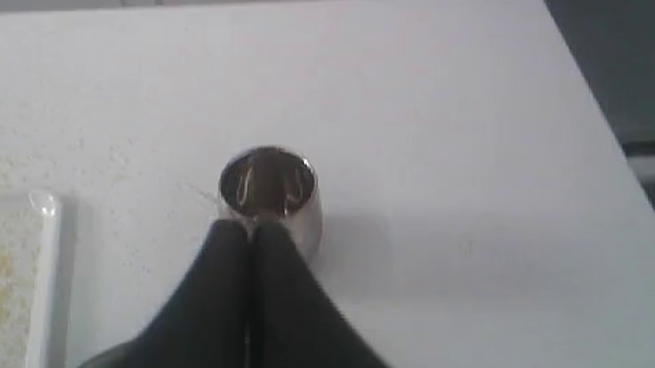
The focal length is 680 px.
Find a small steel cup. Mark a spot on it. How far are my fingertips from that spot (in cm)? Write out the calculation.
Where the fingertips would meet: pixel (246, 275), depth ≈ 12.0 cm
Small steel cup: pixel (268, 184), depth ≈ 50.7 cm
Ahead = object depth - fingertip depth = 50.7 - 12.0 = 38.7 cm
Right of the fingertips ≈ 1.5 cm
Down from the fingertips ≈ 3.6 cm
Straight-line distance = √(ahead² + right² + down²) = √(38.7² + 1.5² + 3.6²) = 38.9 cm
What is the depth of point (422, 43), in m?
0.691
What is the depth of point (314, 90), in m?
0.652
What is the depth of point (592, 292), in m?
0.474
